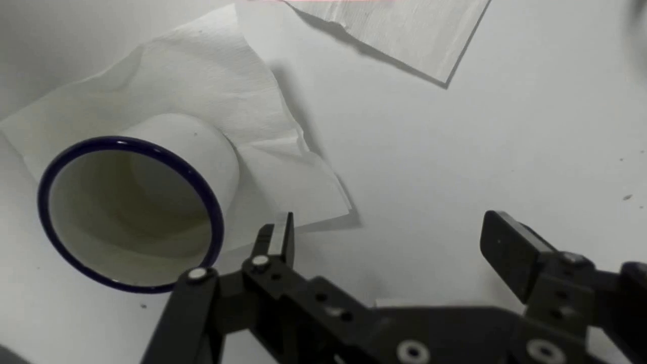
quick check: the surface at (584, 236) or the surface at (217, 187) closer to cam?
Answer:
surface at (217, 187)
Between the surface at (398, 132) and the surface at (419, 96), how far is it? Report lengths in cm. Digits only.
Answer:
2.8
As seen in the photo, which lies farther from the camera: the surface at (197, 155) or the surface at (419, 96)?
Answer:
surface at (419, 96)
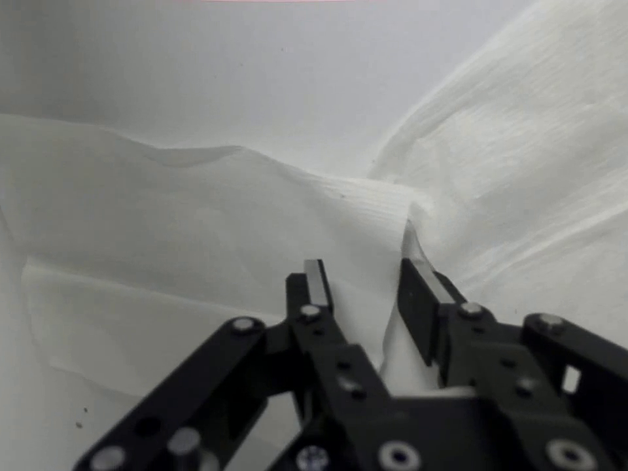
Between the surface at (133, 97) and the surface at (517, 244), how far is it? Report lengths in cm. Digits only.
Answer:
16.3
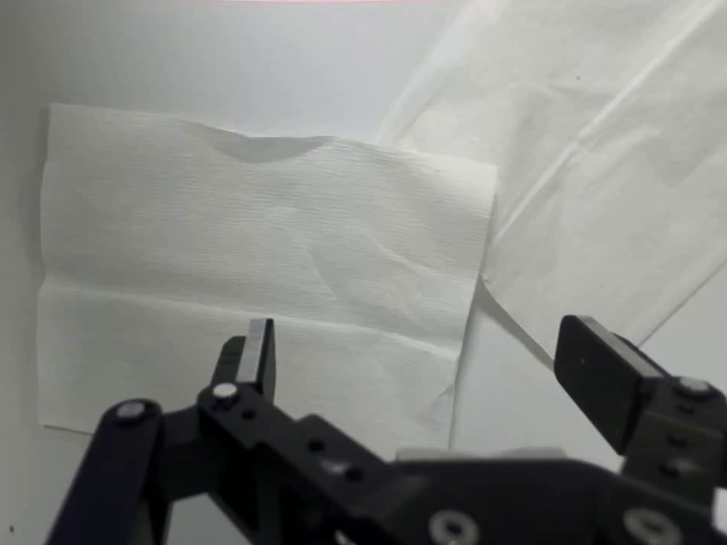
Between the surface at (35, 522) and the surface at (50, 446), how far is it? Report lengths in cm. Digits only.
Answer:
4.4
